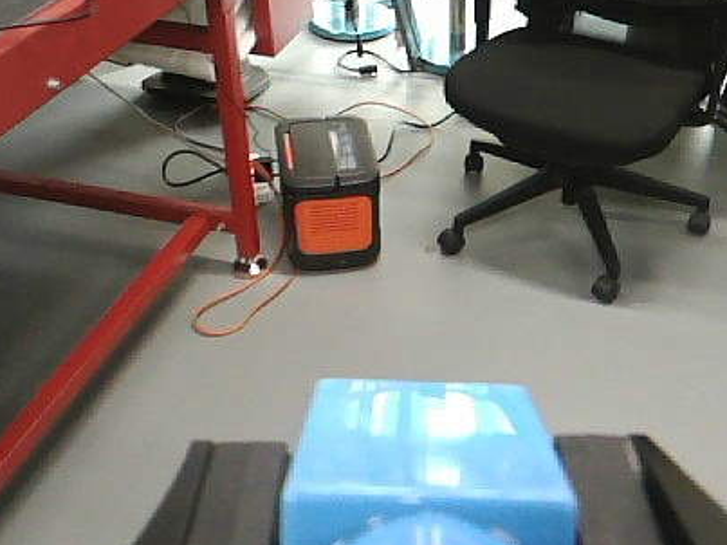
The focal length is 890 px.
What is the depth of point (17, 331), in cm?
183.7
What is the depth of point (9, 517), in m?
1.477
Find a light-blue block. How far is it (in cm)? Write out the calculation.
Location: (390, 450)
Opposite edges: (282, 508), (576, 508)
Size in pixels = 576 - 282 = 294 px
Actual size: about 3.0 cm
Depth = focal length * actual size / size in pixels = 890 * 3.0 / 294 = 9.1 cm
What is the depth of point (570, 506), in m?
0.092
